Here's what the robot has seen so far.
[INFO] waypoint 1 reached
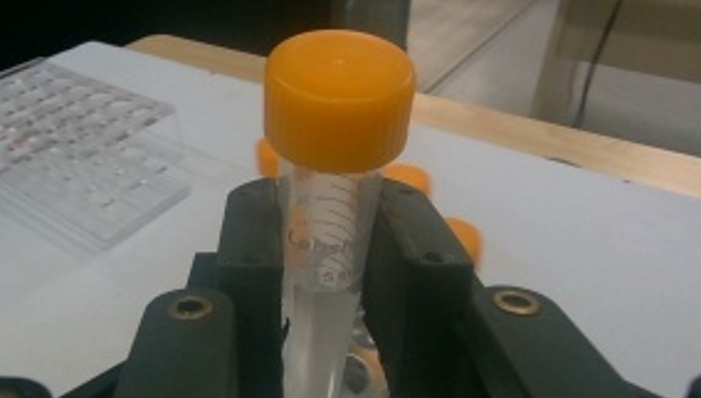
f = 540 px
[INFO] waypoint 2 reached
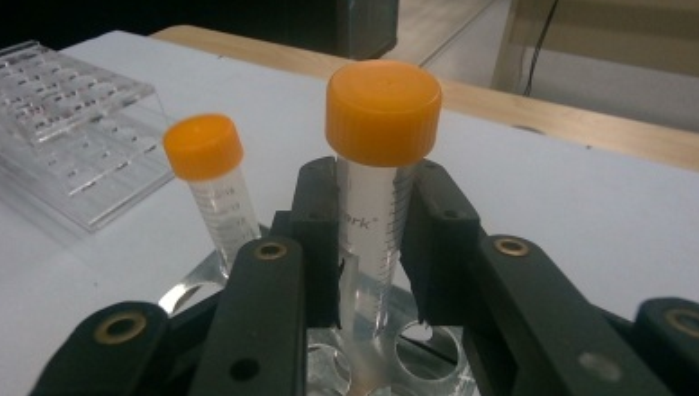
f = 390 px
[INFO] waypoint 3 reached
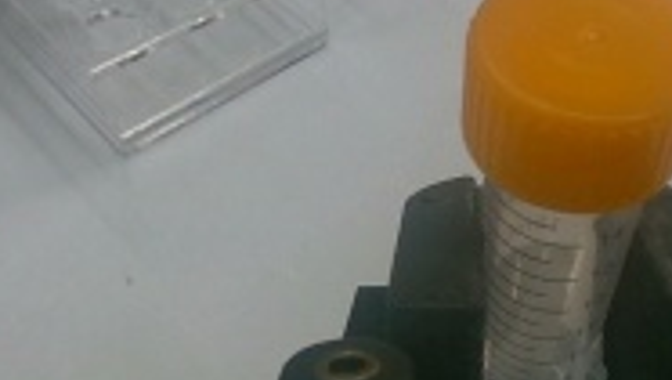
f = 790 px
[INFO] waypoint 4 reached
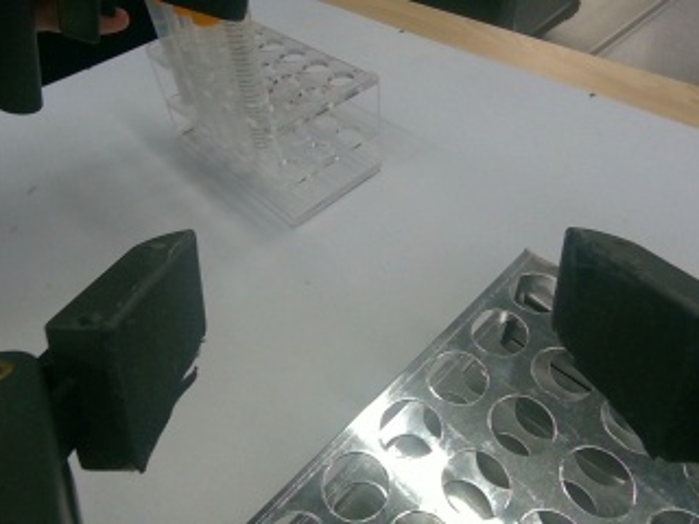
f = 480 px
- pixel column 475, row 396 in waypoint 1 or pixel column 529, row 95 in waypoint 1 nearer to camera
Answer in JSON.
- {"estimate": "pixel column 475, row 396 in waypoint 1"}
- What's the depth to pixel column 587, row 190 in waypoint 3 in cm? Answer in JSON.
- {"estimate_cm": 5.6}
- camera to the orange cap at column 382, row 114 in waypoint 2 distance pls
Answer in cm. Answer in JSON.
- {"estimate_cm": 6.0}
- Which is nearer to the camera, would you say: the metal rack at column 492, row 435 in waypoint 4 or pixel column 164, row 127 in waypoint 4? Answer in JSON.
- {"estimate": "metal rack at column 492, row 435 in waypoint 4"}
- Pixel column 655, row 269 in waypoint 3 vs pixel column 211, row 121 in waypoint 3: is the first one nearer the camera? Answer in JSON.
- {"estimate": true}
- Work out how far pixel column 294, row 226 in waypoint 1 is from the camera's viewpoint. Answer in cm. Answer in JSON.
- {"estimate_cm": 8.7}
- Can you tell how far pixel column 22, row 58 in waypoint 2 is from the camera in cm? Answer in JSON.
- {"estimate_cm": 29.9}
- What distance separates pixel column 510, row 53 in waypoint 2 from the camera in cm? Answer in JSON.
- {"estimate_cm": 144.7}
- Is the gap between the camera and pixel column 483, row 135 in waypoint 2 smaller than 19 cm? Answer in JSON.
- {"estimate": false}
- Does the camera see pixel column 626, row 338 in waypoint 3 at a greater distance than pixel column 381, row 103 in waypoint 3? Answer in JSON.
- {"estimate": false}
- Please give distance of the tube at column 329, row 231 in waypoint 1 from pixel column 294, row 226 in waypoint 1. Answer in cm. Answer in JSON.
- {"estimate_cm": 0.6}
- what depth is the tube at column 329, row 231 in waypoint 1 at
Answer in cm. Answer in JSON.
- {"estimate_cm": 8.6}
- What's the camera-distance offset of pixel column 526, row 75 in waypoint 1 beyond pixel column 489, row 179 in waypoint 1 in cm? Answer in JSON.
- {"estimate_cm": 195.2}
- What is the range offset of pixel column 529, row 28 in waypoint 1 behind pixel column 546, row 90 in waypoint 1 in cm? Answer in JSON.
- {"estimate_cm": 119.9}
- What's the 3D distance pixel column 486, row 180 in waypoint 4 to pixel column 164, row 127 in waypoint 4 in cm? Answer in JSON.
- {"estimate_cm": 26.3}
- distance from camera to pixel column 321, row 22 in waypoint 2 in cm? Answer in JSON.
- {"estimate_cm": 147.2}
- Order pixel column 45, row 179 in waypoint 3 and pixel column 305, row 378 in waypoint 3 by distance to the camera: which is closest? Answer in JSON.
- {"estimate": "pixel column 305, row 378 in waypoint 3"}
